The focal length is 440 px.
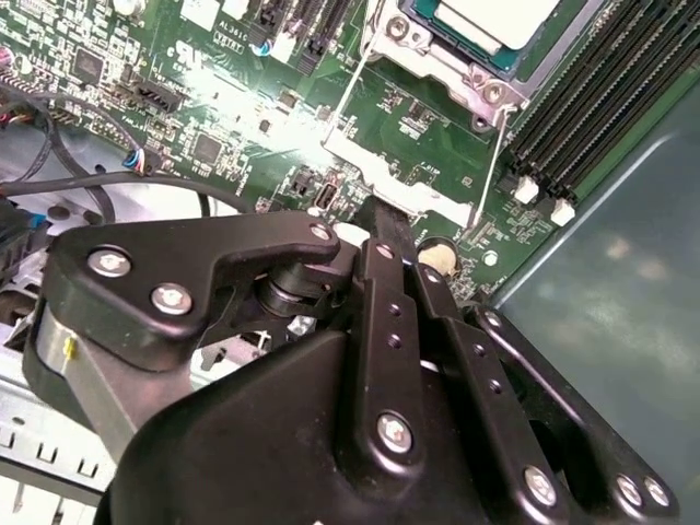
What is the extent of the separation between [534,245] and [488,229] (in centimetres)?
2.6

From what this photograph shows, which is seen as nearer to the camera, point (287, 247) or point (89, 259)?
point (89, 259)

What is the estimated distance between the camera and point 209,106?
7.59 inches

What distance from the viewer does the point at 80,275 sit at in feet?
0.225

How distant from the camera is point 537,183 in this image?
0.614 ft

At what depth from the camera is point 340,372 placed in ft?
0.273

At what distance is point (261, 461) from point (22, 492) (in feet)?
1.742

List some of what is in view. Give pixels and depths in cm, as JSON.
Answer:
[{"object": "cpu", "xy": [494, 18], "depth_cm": 16.0}]

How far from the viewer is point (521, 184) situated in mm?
186

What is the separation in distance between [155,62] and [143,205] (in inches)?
3.18

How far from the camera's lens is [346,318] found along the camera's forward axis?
0.105 m

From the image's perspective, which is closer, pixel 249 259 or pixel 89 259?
pixel 89 259

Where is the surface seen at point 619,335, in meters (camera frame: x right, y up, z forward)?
(0.141, -0.040, 0.224)

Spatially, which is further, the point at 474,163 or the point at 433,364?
the point at 474,163

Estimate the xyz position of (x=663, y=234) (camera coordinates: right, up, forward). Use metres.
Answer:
(0.140, 0.011, 0.191)

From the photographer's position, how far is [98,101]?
7.67 inches

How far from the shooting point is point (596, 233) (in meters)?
0.194

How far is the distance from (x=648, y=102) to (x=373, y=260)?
0.144m
